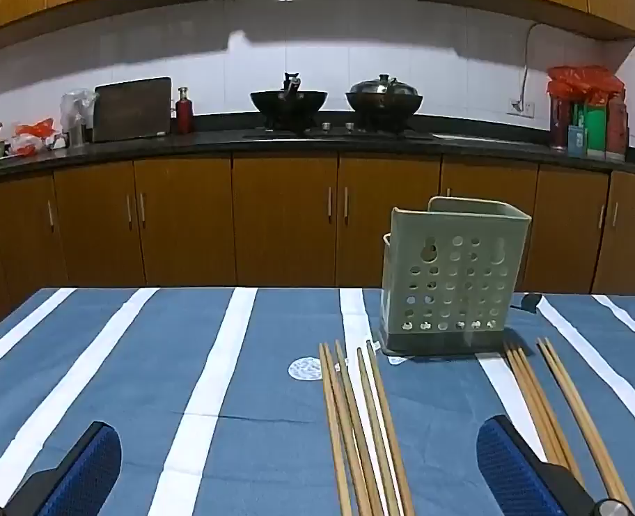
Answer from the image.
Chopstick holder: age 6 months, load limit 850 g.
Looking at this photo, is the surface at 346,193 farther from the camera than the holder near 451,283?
yes

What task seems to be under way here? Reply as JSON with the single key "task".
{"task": "putting chopsticks into a holder"}

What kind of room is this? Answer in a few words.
A kitchen

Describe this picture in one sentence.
Wooden chopsticks and a grey-green plastic holder with holes are on a blue and white striped cloth, with gripper fingers in the foreground and a kitchen counter with two pans behind.

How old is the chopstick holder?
The chopstick holder is 6 months old.

